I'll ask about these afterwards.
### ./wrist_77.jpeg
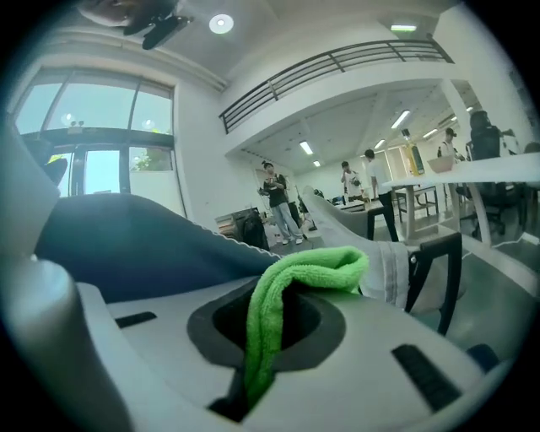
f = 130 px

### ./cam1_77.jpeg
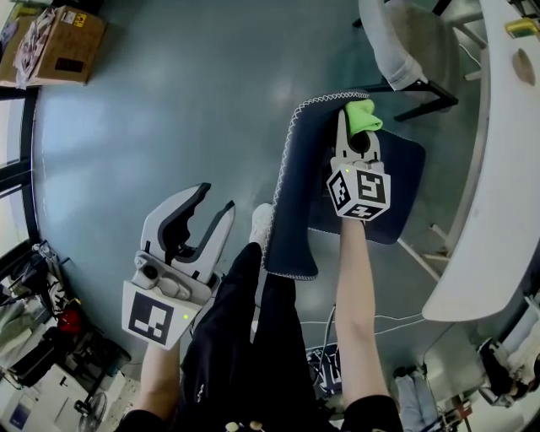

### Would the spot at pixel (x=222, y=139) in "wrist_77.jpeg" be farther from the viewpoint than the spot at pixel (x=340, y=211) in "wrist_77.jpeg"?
Yes.

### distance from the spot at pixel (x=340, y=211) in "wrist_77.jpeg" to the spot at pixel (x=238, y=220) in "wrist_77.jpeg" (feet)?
About 4.7 ft.

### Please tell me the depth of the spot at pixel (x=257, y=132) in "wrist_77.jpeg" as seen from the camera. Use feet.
About 7.6 ft.

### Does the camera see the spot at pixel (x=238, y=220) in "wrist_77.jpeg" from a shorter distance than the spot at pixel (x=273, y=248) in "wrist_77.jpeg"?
Yes.

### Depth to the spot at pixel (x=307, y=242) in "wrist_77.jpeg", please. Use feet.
About 7.4 ft.

